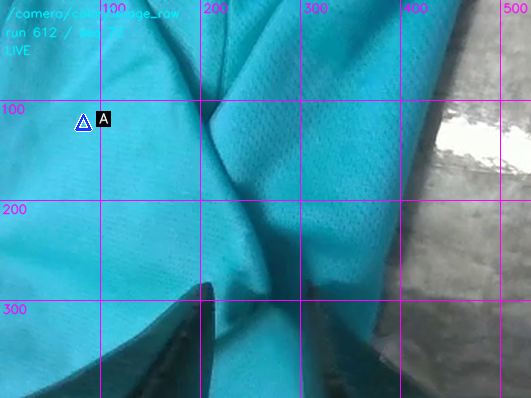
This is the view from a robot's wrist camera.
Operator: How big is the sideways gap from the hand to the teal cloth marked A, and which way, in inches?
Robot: left: 2.3
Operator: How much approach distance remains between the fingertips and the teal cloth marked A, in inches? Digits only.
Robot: 2.6
